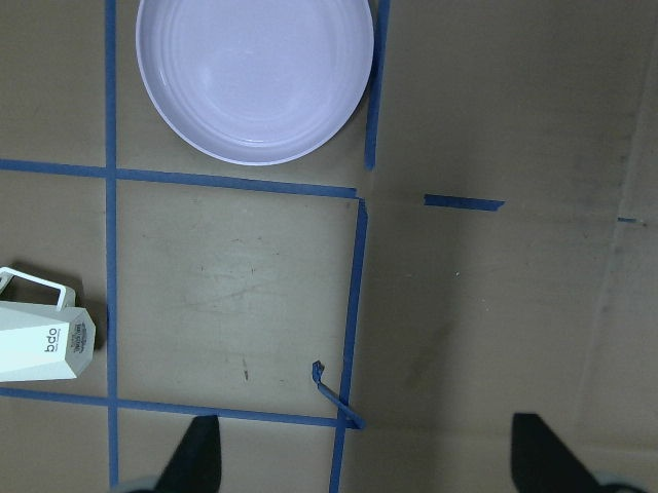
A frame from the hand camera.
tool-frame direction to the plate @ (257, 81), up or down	up
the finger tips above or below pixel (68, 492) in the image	above
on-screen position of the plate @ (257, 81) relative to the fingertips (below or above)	above
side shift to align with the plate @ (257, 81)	7.8 cm to the left
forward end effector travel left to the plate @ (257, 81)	28.0 cm
